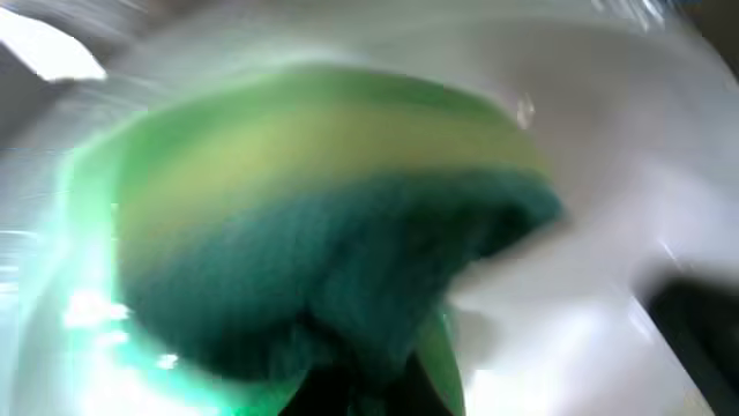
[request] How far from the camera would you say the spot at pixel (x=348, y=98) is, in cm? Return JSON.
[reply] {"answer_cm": 9.2}
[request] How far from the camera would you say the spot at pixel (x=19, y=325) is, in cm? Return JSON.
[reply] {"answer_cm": 8.9}
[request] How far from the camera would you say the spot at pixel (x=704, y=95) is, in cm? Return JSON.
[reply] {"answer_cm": 10.1}
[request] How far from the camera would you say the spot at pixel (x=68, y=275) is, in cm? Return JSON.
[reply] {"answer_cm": 8.9}
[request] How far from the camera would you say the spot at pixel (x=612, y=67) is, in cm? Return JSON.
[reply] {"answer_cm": 9.0}
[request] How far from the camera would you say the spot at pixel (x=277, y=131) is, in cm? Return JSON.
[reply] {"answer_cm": 8.9}
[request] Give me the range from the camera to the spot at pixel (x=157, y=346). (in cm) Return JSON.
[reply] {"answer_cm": 9.8}
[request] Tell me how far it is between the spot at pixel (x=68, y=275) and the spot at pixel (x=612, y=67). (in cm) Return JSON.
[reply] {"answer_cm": 14.0}
